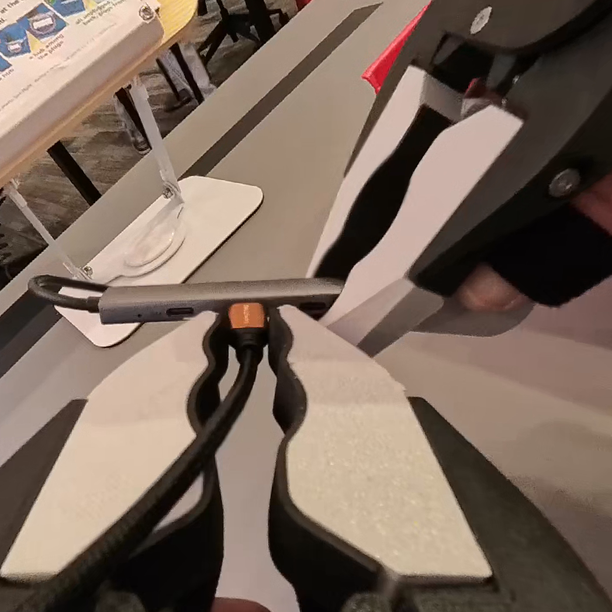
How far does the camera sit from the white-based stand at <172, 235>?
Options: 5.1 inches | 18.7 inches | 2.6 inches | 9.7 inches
18.7 inches
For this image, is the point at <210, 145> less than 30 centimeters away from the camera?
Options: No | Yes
No
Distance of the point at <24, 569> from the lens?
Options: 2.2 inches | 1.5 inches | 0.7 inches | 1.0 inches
2.2 inches
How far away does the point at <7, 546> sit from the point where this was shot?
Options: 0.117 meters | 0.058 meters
0.058 meters
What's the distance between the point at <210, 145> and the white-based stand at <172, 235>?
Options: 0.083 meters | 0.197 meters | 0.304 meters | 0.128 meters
0.197 meters
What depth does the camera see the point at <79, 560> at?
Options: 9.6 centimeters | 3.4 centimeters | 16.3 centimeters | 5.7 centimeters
5.7 centimeters
